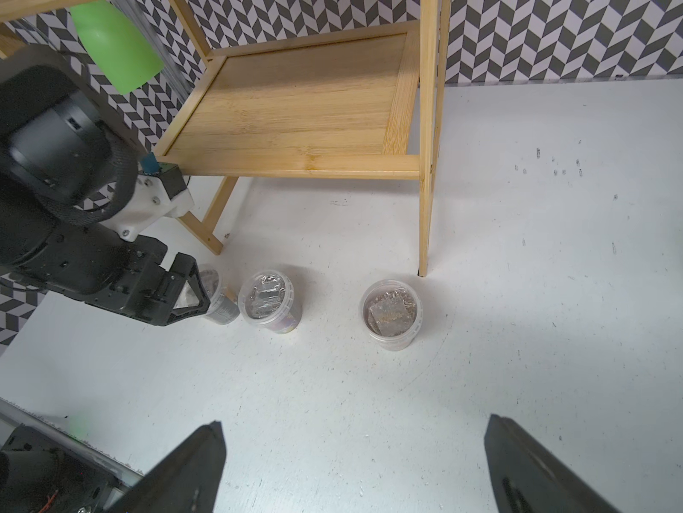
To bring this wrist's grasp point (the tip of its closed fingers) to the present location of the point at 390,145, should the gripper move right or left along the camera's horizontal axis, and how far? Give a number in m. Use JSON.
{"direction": "right", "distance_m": 0.045}

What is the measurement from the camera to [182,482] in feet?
0.22

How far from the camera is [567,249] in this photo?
1.196 ft

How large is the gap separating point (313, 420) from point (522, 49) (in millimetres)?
650

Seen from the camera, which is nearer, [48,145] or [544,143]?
[48,145]

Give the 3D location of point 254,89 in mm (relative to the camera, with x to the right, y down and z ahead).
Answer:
(-108, -193, 363)

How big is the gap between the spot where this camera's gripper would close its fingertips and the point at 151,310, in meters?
0.23

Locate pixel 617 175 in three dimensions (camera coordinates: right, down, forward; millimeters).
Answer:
(379, -105, 404)

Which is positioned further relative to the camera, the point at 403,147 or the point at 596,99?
the point at 596,99

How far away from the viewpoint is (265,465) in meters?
0.31

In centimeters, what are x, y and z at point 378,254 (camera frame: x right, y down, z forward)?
(5.4, -0.1, 41.1)

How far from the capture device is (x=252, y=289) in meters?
0.35

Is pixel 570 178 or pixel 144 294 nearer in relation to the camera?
pixel 144 294

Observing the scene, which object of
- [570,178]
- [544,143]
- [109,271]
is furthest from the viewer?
[544,143]

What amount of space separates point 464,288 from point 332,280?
0.17 meters

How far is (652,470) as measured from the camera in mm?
250

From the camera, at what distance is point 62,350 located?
43.1cm

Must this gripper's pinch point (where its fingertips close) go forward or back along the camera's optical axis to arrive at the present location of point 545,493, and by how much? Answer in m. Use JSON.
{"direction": "back", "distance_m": 0.030}

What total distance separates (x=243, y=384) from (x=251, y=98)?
332 mm

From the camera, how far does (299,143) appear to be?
0.957 ft

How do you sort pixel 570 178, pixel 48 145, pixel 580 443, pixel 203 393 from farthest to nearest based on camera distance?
pixel 570 178, pixel 203 393, pixel 580 443, pixel 48 145

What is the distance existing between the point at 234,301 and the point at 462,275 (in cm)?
30.6

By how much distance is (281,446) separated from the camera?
0.31m

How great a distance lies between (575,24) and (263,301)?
0.62 meters

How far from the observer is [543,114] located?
1.587ft

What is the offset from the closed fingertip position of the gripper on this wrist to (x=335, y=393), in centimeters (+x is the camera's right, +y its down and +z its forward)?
(-0.6, 9.6, 23.7)
